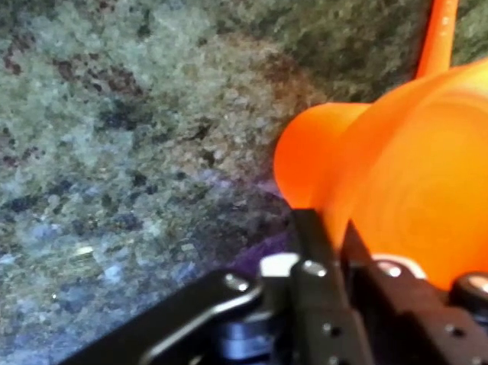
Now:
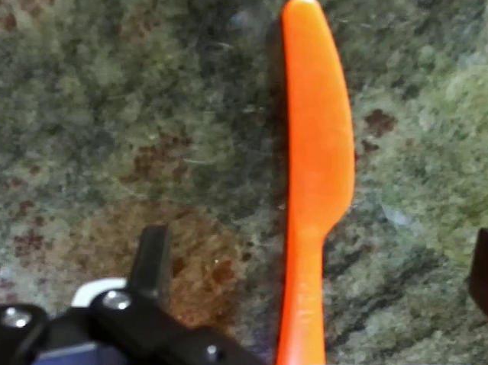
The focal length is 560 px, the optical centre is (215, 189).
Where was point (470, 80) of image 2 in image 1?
out of view
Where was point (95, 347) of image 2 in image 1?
on the gripper
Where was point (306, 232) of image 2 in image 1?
out of view
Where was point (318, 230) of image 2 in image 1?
out of view
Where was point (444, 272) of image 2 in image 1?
out of view
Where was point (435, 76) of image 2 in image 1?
out of view
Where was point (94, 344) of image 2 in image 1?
on the gripper
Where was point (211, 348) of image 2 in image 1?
on the gripper
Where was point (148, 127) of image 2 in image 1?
out of view
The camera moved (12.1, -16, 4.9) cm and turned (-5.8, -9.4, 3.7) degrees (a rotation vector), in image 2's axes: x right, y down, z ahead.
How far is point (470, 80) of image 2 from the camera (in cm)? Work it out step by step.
Same point in image 1: out of view, so can't triangulate
Estimated depth ≈ 18.6 cm
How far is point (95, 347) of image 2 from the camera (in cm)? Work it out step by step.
Same point in image 1: it moves with the camera, so can't triangulate
Estimated depth ≈ 11.0 cm
